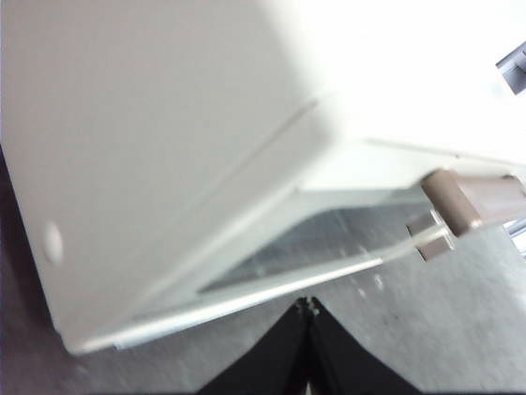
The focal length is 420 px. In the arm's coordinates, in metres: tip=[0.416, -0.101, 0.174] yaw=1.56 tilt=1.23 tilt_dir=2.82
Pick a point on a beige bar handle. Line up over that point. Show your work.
Beige bar handle: at (474, 199)
Going straight down, the gripper lands: below the image
Offset right in the image ≈ 0.061 m
Offset up in the image ≈ 0.067 m
Image right, in the arm's axes = (cos(yaw), sin(yaw)) = (cos(1.56), sin(1.56)) = (0.011, 1.000)
Image up, in the arm's axes = (-sin(yaw), cos(yaw)) = (-1.000, 0.011)
Move = offset right × image right + offset up × image up = 0.061 × (0.011, 1.000) + 0.067 × (-1.000, 0.011) = (-0.066, 0.062) m
Goal = tip + move = (0.416, -0.101) + (-0.066, 0.062) = (0.350, -0.039) m
Length of the move = √((-0.066)² + 0.062²) = 0.091 m
Lined up before the move (within 0.02 m)? 0.091 ≥ 0.02, so no
